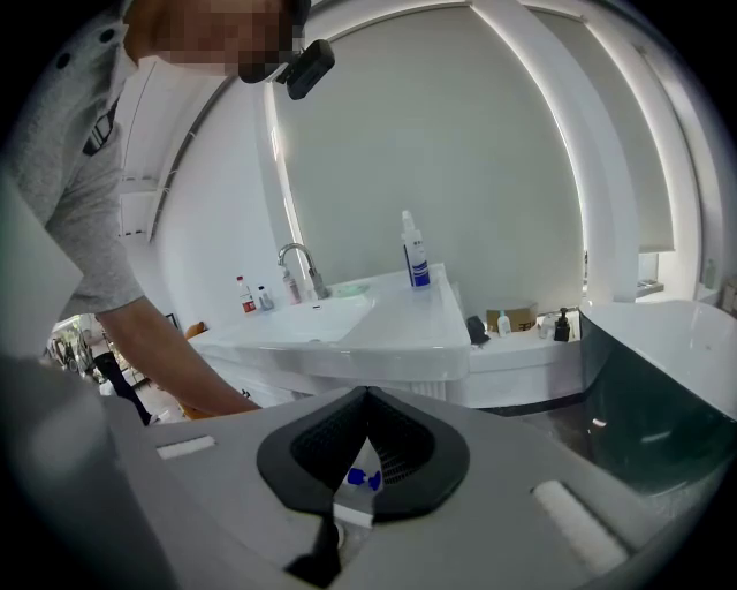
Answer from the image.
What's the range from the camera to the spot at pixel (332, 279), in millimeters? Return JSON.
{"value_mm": 1002}
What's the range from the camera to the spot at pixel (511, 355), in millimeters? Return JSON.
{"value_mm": 575}
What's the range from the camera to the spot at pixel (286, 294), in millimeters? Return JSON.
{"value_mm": 898}
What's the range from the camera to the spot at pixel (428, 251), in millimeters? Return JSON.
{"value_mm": 775}
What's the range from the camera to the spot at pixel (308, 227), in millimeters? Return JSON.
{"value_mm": 954}
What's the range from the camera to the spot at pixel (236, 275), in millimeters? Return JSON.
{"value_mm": 1039}
